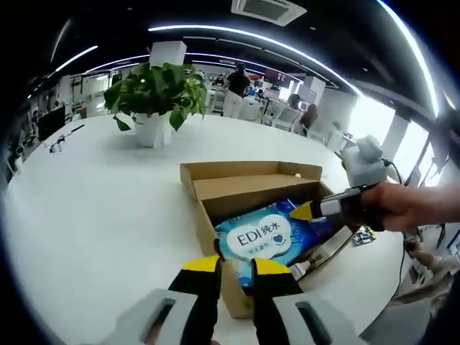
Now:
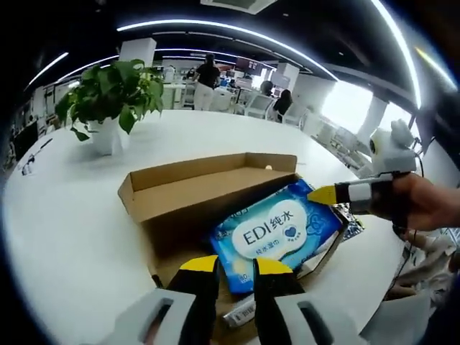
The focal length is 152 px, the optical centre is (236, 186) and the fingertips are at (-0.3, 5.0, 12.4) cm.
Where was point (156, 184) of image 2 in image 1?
[207, 177]
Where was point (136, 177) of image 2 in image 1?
[193, 168]
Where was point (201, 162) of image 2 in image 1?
[243, 164]
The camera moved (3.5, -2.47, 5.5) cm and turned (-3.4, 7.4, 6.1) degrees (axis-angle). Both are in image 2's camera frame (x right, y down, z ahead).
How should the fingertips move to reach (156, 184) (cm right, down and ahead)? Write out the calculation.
In image 1: (207, 177)
Lens distortion: too large to triangulate
Depth by eye ≈ 27.3 cm
Right of the camera ≈ -16.1 cm
Down from the camera ≈ -0.5 cm
From the fingertips = (right, down, depth) - fingertips = (-16.1, -0.5, 27.3) - (-0.3, 5.0, 12.4) = (-15.8, -5.5, 14.9) cm
If I closed now, would that point be between the fingertips? no
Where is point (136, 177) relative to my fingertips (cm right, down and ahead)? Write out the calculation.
In image 1: (193, 168)
Lens distortion: too large to triangulate
Depth by eye ≈ 24.4 cm
Right of the camera ≈ -19.1 cm
Down from the camera ≈ -1.7 cm
From the fingertips = (right, down, depth) - fingertips = (-19.1, -1.7, 24.4) - (-0.3, 5.0, 12.4) = (-18.8, -6.7, 12.0) cm
If I closed now, would that point be between the fingertips? no
